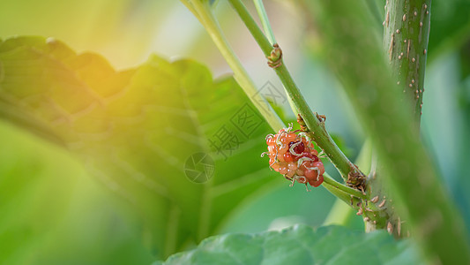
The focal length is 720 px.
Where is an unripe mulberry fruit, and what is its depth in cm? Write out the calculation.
Location: (294, 157)
Opposite edges: (270, 134), (322, 182)
Size in the image = sqrt((322 - 270)^2 + (182 - 134)^2) = 71 px
True size ≈ 1.5 cm
Distance from the camera = focal length * true size / size in the image = 720 * 1.5 / 71 = 15.2 cm
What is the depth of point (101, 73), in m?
0.203
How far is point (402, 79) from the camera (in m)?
0.145
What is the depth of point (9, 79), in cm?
20.3
